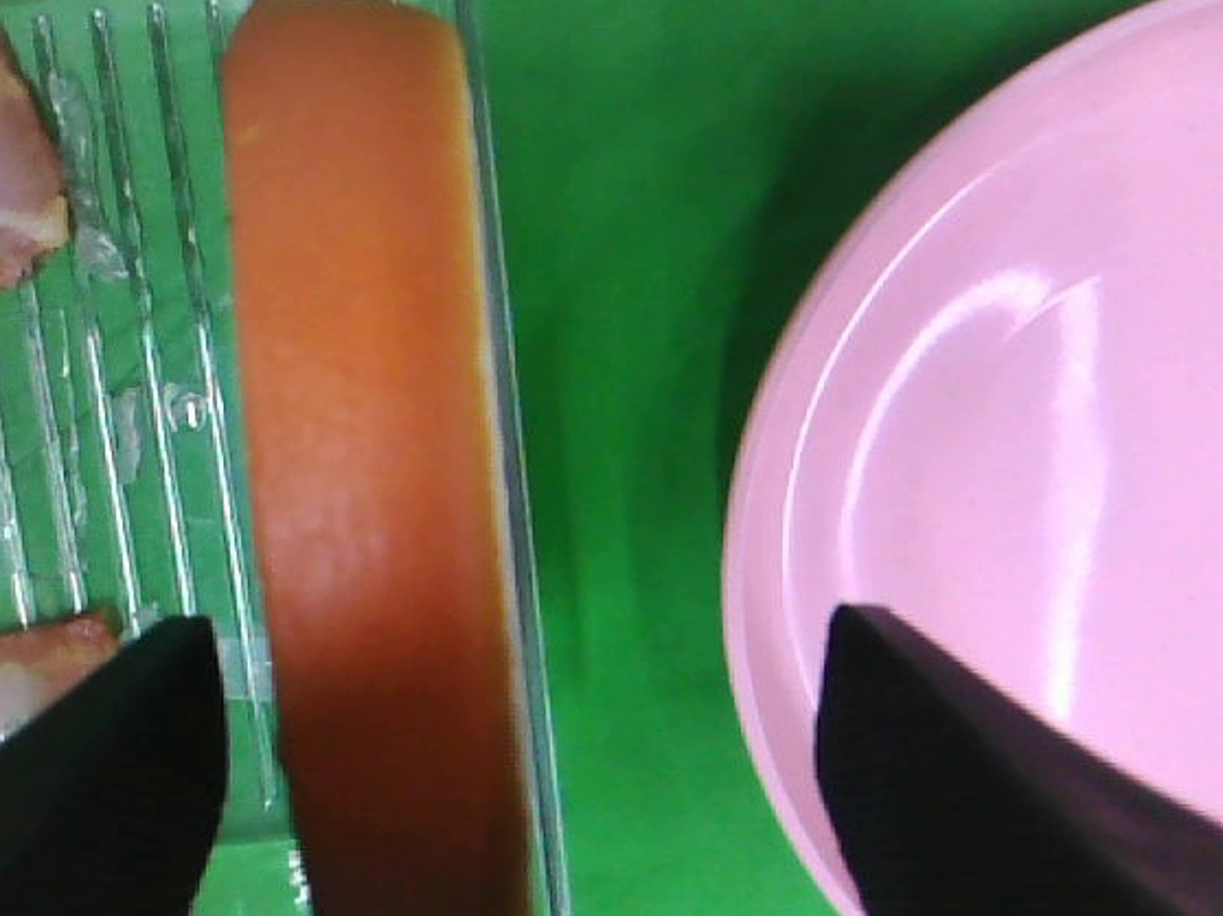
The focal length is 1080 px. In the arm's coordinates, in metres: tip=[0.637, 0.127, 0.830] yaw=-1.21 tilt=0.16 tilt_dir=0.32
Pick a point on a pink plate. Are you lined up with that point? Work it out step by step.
Pink plate: pixel (983, 452)
Where the gripper would land: (505, 463)
Gap right in the image ≈ 0.092 m
Gap up in the image ≈ 0.006 m
Image right, in the arm's axes = (cos(yaw), sin(yaw)) = (cos(-1.21), sin(-1.21)) = (0.353, -0.936)
Image up, in the arm's axes = (-sin(yaw), cos(yaw)) = (0.936, 0.353)
Move = gap right * image right + gap up * image up = 0.092 * (0.353, -0.936) + 0.006 * (0.936, 0.353) = (0.038, -0.084) m
Target = tip + move = (0.637, 0.127) + (0.038, -0.084) = (0.675, 0.043) m
Length of the move = sqrt(0.038^2 + (-0.084)^2) = 0.092 m
Lined up (within 0.02 m)? 0.092 >= 0.02, so no
